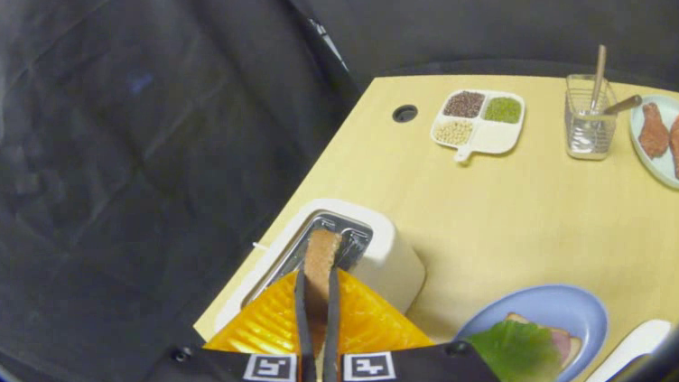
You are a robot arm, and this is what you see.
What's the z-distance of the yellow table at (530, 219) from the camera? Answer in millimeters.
Roughly 330 millimetres
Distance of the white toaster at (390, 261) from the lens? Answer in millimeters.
Roughly 228 millimetres
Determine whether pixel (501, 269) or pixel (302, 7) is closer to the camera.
Pixel (501, 269)
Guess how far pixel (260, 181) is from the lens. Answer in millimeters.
Roughly 719 millimetres
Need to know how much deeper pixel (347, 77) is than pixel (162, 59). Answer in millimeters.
Roughly 294 millimetres
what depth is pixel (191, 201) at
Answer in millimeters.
Roughly 611 millimetres
